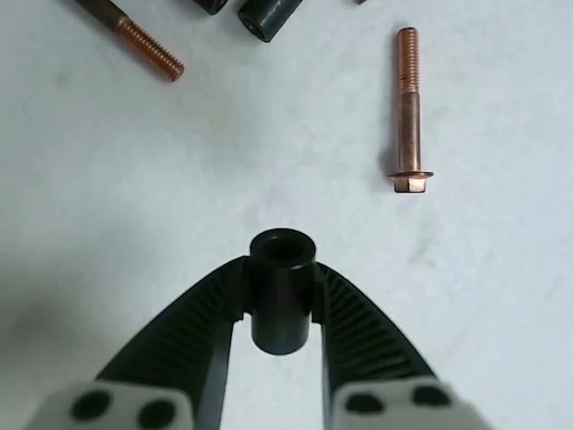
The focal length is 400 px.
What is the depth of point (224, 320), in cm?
10.7
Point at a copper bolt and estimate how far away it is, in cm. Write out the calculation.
Pixel: (409, 107)
Edges: (410, 27), (410, 192)
Size in the image = 192 − 27 = 165 px
Actual size ≈ 7.3 cm
Distance from the camera = focal length × actual size ÷ size in the image = 400 × 7.3 ÷ 165 = 17.7 cm
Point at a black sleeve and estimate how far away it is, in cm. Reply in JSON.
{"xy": [282, 309], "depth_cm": 12.5}
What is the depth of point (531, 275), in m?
0.210
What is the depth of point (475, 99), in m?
0.194
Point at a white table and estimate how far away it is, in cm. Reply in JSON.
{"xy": [135, 198], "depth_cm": 18.2}
